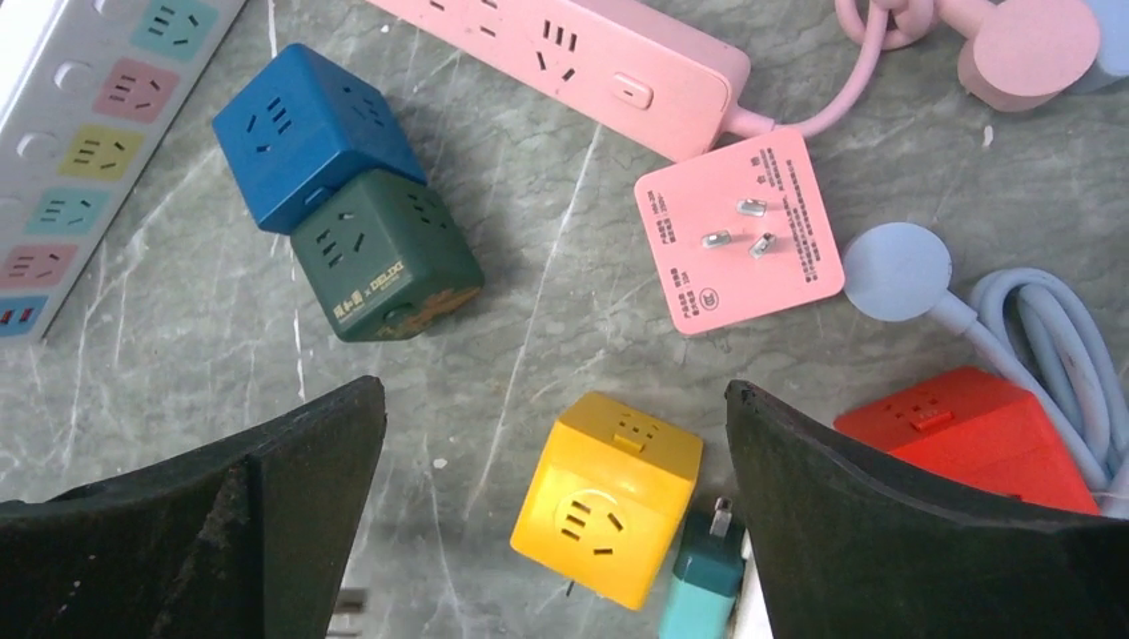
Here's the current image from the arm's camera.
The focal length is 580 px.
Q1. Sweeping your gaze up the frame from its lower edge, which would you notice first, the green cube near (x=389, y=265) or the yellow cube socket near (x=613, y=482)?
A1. the yellow cube socket

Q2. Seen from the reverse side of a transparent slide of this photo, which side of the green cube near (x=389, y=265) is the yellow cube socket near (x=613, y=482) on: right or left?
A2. left

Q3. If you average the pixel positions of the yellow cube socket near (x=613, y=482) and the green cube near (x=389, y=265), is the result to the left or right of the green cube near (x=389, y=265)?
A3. right

